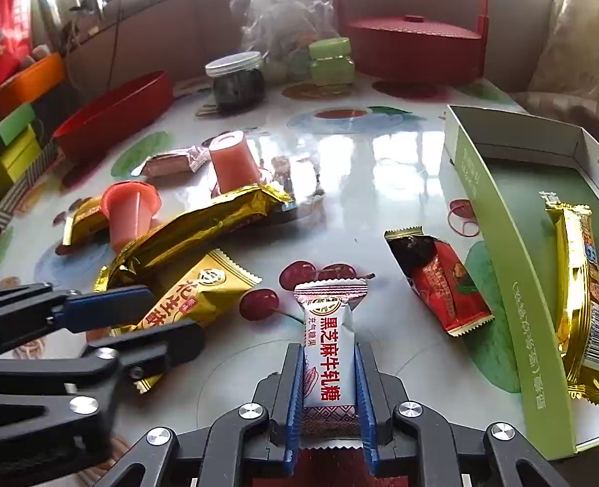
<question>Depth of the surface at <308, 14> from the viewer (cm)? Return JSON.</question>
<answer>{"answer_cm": 34.3}</answer>
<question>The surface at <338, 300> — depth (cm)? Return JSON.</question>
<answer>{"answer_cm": 12.1}</answer>
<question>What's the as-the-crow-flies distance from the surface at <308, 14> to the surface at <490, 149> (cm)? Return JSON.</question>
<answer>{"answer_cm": 31.8}</answer>
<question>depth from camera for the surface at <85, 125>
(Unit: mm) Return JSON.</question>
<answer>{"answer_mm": 317}</answer>
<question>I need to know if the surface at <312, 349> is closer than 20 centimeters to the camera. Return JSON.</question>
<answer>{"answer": true}</answer>
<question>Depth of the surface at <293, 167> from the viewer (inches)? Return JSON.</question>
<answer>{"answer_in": 8.9}</answer>
